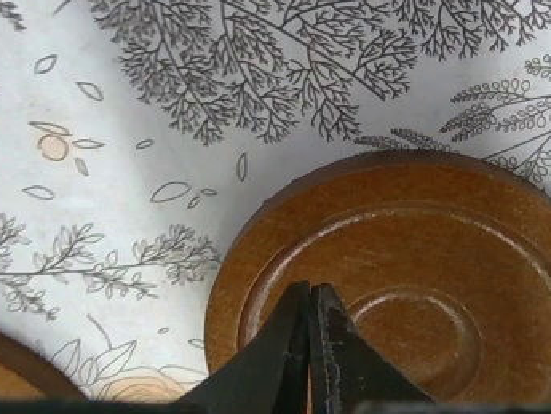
distance between the surface at column 51, row 159 and the surface at column 451, row 278 = 4.2 inches
which farther the surface at column 85, row 306 or the surface at column 524, row 331 = the surface at column 85, row 306
range to the surface at column 451, row 278 = 6.1 inches
measured distance the surface at column 24, row 39 to the surface at column 85, row 306 = 3.0 inches
